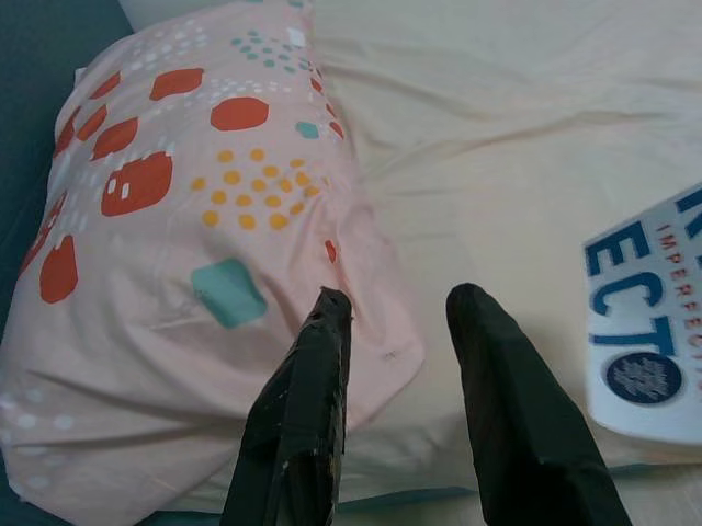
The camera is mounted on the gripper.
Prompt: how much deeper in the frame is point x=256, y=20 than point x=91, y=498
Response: roughly 7.9 inches

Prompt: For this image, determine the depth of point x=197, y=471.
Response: roughly 14.8 inches

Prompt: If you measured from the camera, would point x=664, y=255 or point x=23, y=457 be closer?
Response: point x=664, y=255

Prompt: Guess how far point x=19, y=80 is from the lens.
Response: roughly 21.3 inches

